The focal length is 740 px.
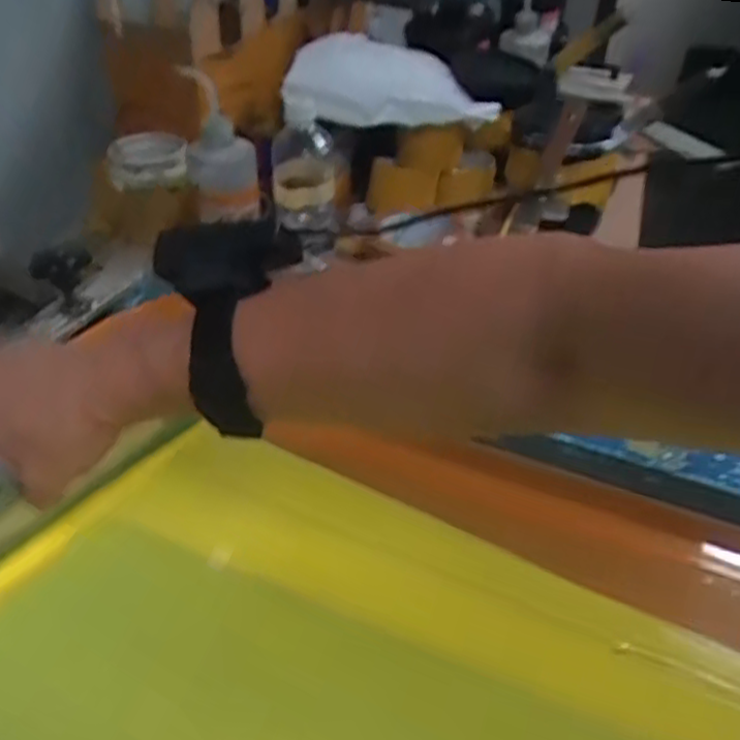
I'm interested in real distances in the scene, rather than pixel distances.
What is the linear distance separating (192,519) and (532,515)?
23.5 cm

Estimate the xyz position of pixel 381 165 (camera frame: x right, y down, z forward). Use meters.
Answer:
(0.014, -0.242, 0.872)

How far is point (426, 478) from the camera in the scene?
50.7cm

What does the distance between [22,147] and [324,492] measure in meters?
0.981

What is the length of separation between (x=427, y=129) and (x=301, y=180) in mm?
179

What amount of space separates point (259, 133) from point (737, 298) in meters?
0.740

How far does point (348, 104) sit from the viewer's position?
82.5 cm

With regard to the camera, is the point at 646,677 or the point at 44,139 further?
the point at 44,139

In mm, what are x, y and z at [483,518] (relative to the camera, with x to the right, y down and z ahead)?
(78, 102, 507)

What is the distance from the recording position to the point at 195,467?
1.738ft

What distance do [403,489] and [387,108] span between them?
1.658ft

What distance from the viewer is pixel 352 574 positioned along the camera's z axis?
478 mm

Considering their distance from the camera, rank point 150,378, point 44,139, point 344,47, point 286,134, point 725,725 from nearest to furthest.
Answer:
point 150,378 < point 725,725 < point 286,134 < point 344,47 < point 44,139

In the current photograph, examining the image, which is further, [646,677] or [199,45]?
[199,45]

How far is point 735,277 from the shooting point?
0.914 feet

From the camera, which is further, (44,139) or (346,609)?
(44,139)

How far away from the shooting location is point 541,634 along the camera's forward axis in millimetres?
444

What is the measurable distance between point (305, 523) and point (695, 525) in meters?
0.266

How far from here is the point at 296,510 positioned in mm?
513

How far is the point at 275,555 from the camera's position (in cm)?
48.8

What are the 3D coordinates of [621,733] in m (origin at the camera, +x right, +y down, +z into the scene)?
(0.141, 0.203, 0.412)

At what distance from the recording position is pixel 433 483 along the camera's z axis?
1.667 ft

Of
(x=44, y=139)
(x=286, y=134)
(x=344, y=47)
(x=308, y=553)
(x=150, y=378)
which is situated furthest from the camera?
(x=44, y=139)
